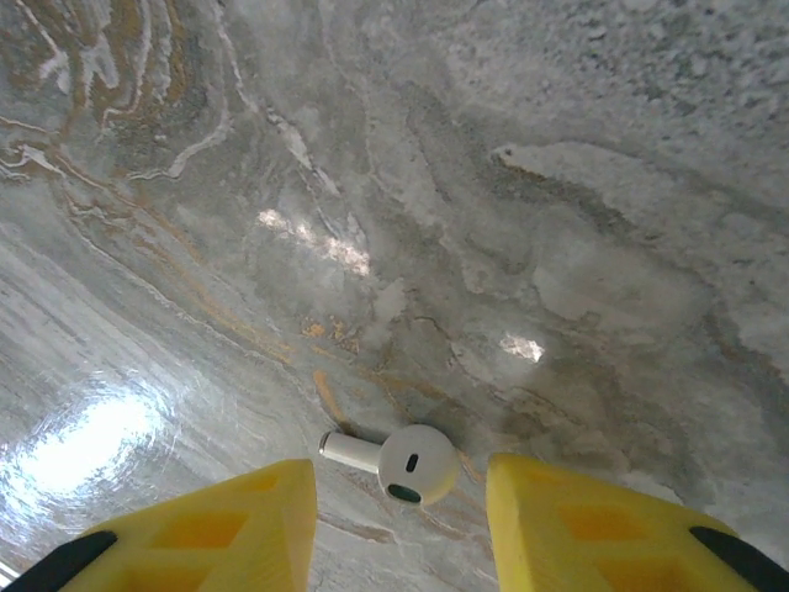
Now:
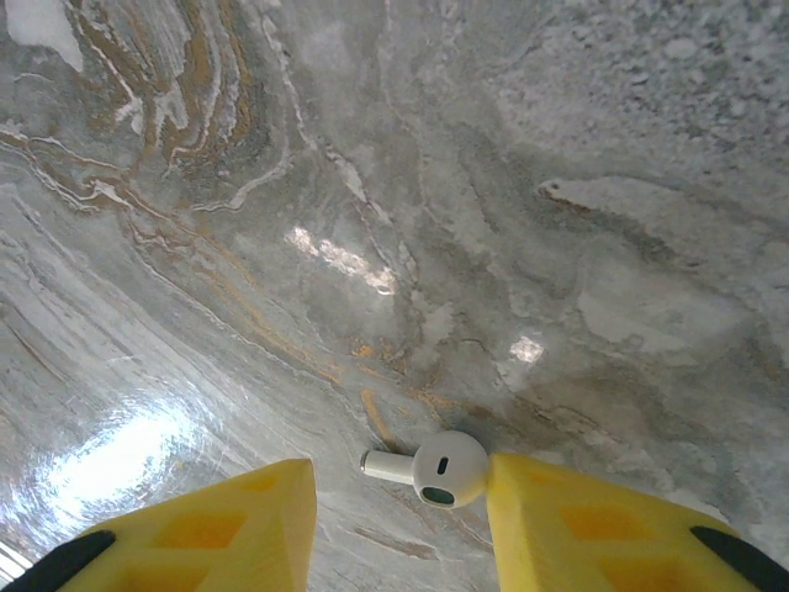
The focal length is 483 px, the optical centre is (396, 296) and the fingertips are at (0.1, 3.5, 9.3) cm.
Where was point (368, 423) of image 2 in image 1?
[321, 406]
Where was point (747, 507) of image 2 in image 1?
[702, 488]
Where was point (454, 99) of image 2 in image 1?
[401, 55]
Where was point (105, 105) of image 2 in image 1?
[27, 60]
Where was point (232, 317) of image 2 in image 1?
[177, 294]
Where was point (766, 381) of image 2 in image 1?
[722, 360]
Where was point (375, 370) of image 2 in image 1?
[326, 350]
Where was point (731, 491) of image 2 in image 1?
[686, 472]
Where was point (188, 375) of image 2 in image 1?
[134, 356]
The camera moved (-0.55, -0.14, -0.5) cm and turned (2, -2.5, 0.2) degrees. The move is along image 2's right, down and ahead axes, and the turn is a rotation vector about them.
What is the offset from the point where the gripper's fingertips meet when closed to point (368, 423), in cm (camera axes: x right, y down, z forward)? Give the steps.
Match in image 1: (321, 406)
Lens distortion: small
Corrected for the turn = (321, 406) rotated by (-2, 2.5, -0.2) degrees = (342, 423)
Shift in x = 342 - 368 = -26 px
Pixels from centre = 342 - 396 = -54 px
Depth = (focal length * move right - pixels from centre * move ahead) / shift = (483 * (-0.55) - (-54) * (-0.5)) / (-26) = (-265.65 - 27) / (-26) = -292.65 / (-26) = 11.3 cm
Right of the camera = (x - centre x) * depth / focal length = (368 - 396) * 11.3 / 483 = -0.7 cm
Down from the camera = (y - centre y) * depth / focal length = (423 - 296) * 11.3 / 483 = 3.0 cm
Offset = (right, down, depth) - fingertips = (-0.7, 3.0, 11.3) - (0.1, 3.5, 9.3) = (-0.8, -0.5, 2.0) cm
Is that point where the fingertips would close? no
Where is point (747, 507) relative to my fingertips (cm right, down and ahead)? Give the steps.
Match in image 1: (702, 488)
Lens distortion: small, but the shift is too small to rely on once the turn is undone
Depth by eye: about 8.5 cm
Right of the camera = (x - centre x) * depth / focal length = (747 - 396) * 8.5 / 483 = 6.2 cm
Down from the camera = (y - centre y) * depth / focal length = (507 - 296) * 8.5 / 483 = 3.7 cm
Offset = (right, down, depth) - fingertips = (6.2, 3.7, 8.5) - (0.1, 3.5, 9.3) = (6.1, 0.2, -0.8) cm
Is that point where the fingertips would close? no
